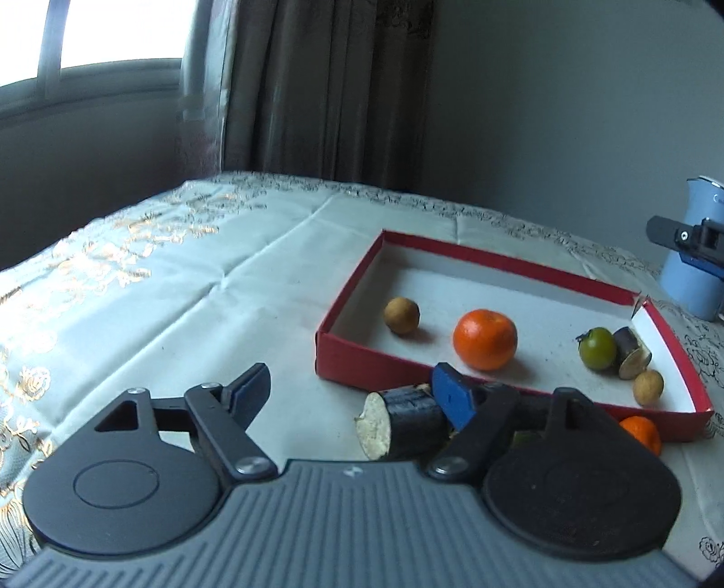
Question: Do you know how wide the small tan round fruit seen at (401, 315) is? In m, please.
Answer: About 0.026 metres

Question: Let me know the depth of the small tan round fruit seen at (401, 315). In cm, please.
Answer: About 23.3 centimetres

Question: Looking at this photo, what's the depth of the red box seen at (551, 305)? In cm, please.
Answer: About 30.3 centimetres

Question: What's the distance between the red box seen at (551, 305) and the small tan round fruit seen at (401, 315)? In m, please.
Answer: About 0.185 metres

